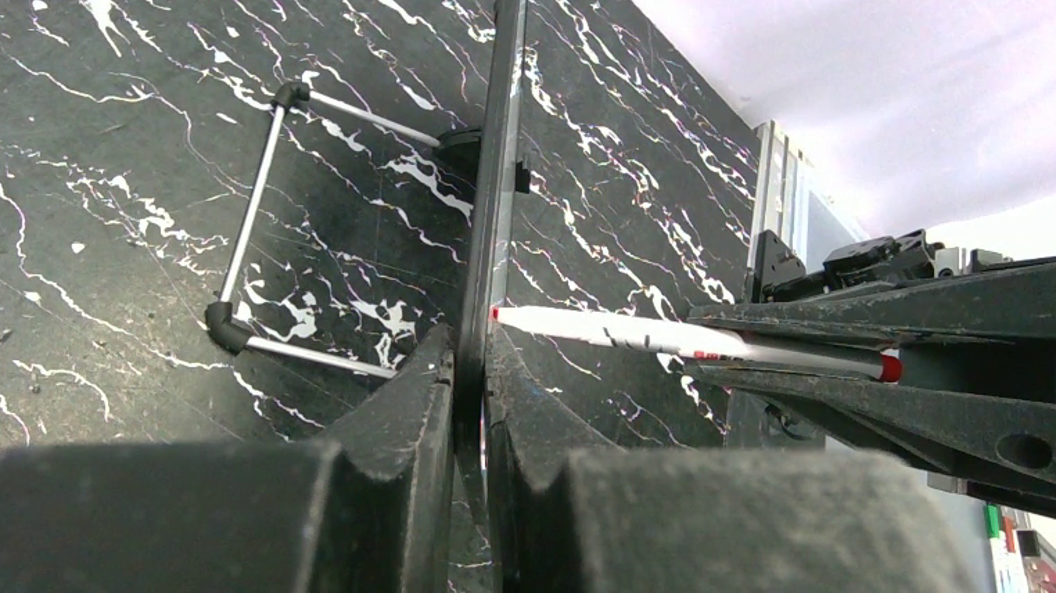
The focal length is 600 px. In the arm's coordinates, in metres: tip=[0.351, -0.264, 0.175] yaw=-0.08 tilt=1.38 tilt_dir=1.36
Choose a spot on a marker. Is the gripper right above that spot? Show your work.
Marker: pixel (653, 335)
Going straight down, the gripper lands at: (265, 437)
Offset right in the image ≈ 0.059 m
Offset up in the image ≈ 0.010 m
Image right, in the arm's axes = (cos(yaw), sin(yaw)) = (cos(-0.08), sin(-0.08)) = (0.997, -0.080)
Image up, in the arm's axes = (-sin(yaw), cos(yaw)) = (0.080, 0.997)
Move = offset right · image right + offset up · image up = 0.059 · (0.997, -0.080) + 0.010 · (0.080, 0.997) = (0.060, 0.005) m
Target = tip + move = (0.351, -0.264) + (0.060, 0.005) = (0.411, -0.259) m
Length of the move = √(0.060² + 0.005²) = 0.060 m
Lined up (within 0.02 m)? 0.060 ≥ 0.02, so no
